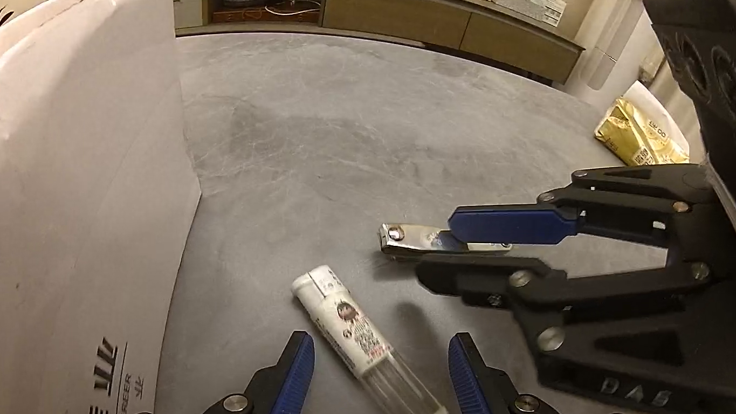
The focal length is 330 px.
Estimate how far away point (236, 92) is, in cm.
22.3
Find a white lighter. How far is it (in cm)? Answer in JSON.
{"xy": [373, 360], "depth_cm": 12.0}
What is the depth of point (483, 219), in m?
0.146
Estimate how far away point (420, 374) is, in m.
0.130
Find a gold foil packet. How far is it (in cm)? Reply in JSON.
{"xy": [633, 137], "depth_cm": 28.0}
